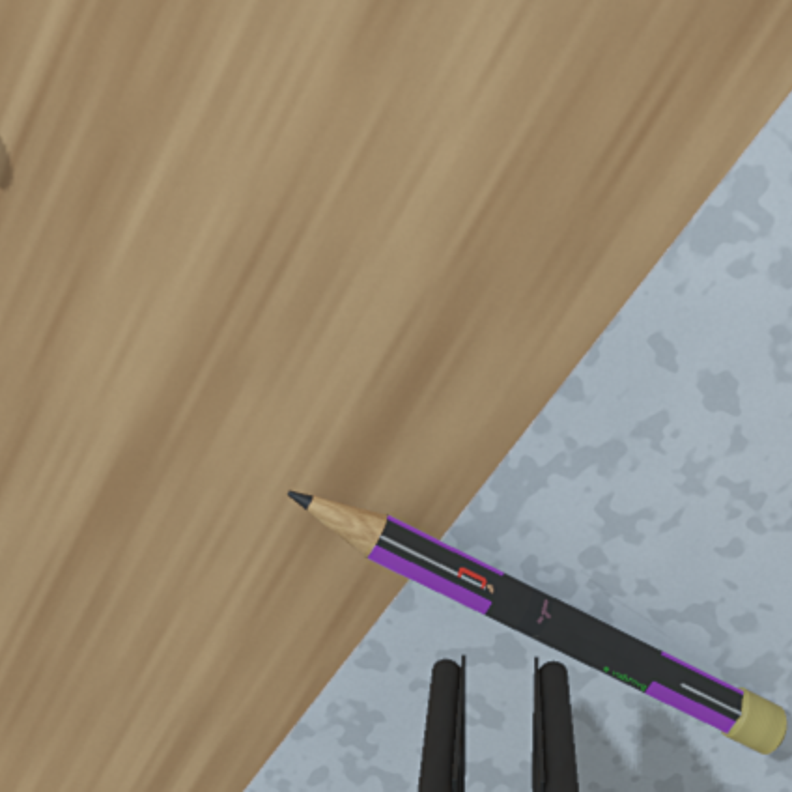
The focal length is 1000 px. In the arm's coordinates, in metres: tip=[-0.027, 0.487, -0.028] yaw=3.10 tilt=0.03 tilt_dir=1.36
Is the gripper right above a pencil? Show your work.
Pencil: at (553, 622)
Spot straight below the gripper: (501, 623)
Offset right in the picture ≈ 0.009 m
Offset up in the picture ≈ 0.000 m
Picture right, in the arm's axes = (cos(yaw), sin(yaw)) = (cos(3.10), sin(3.10)) = (-0.999, 0.042)
Picture up, in the arm's axes = (-sin(yaw), cos(yaw)) = (-0.042, -0.999)
Move = offset right × picture right + offset up × picture up = 0.009 × (-0.999, 0.042) + 0.000 × (-0.042, -0.999) = (-0.009, 0.000) m
Goal = tip + move = (-0.027, 0.487) + (-0.009, 0.000) = (-0.036, 0.487) m
Distance to move = √((-0.009)² + 0.000²) = 0.009 m
Lined up (within 0.02 m)? 0.009 < 0.02, so yes
